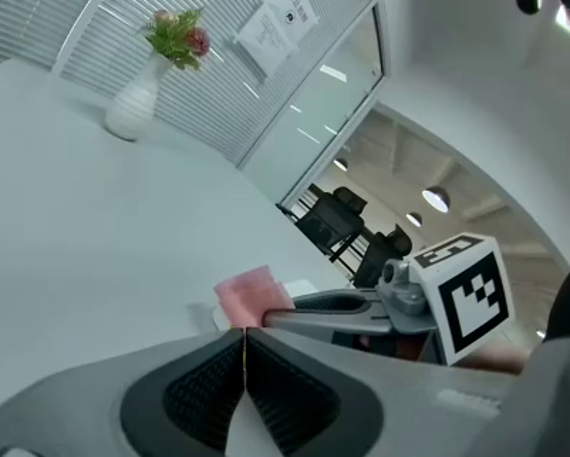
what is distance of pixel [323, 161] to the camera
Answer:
2.15 meters.
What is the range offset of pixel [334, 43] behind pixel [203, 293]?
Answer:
1.00 meters.
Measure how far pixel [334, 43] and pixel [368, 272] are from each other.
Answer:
1.74 meters.
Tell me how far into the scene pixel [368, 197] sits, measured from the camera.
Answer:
4.33 meters.
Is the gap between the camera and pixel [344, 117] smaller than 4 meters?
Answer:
Yes.
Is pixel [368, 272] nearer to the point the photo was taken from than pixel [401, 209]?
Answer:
Yes.
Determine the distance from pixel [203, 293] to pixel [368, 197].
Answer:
4.55 meters.
